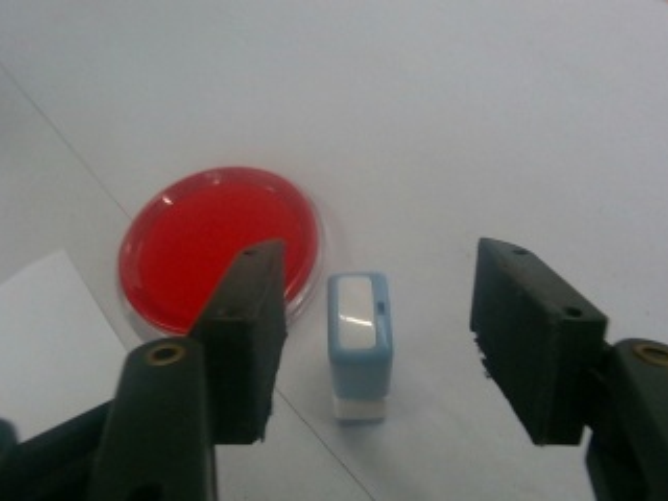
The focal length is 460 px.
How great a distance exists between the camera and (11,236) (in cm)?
20.2

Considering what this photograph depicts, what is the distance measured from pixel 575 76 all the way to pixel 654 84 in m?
0.04

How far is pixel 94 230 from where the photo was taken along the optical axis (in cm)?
20.0

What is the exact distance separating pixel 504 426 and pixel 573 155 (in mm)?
125

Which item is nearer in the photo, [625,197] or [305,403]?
[305,403]

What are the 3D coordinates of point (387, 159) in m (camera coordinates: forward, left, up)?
(0.207, -0.024, 0.042)

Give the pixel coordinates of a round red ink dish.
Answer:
(216,245)

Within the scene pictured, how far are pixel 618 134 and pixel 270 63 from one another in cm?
18.0

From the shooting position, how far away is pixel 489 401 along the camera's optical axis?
147 mm

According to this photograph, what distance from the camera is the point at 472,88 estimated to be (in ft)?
0.75

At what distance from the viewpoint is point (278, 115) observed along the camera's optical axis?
0.753ft

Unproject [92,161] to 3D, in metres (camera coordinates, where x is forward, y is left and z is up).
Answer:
(0.222, 0.118, 0.044)

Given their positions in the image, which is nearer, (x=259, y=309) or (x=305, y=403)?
(x=259, y=309)

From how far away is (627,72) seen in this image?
22.6cm

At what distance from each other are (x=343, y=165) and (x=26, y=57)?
0.22 m

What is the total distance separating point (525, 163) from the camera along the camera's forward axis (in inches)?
7.85

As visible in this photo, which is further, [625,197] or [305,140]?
[305,140]

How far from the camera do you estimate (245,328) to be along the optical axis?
71 mm
